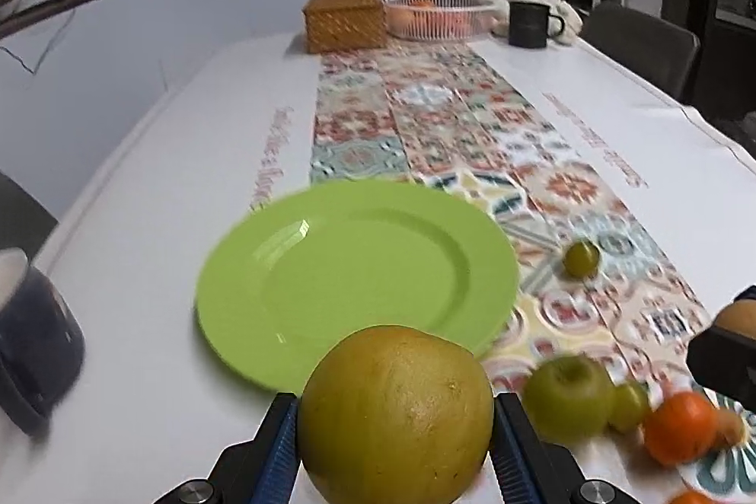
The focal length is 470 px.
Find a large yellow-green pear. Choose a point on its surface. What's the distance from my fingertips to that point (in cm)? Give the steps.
Where the fingertips would meet: pixel (394, 406), depth ≈ 13.1 cm
Large yellow-green pear: pixel (396, 421), depth ≈ 9.5 cm
Forward = object depth - fingertip depth = 9.5 - 13.1 = -3.6 cm
Right of the fingertips ≈ 0.0 cm
Down from the fingertips ≈ -0.6 cm
Straight-line distance = sqrt(forward^2 + right^2 + down^2) = sqrt((-3.6)^2 + 0.0^2 + (-0.6)^2) = 3.6 cm
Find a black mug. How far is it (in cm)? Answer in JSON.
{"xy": [527, 23], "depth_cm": 80.8}
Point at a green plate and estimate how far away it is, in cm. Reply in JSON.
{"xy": [355, 272], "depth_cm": 33.2}
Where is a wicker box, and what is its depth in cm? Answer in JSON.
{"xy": [342, 21], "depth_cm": 79.6}
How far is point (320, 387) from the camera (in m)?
0.105
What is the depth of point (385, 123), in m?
0.546
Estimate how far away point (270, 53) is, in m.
0.886
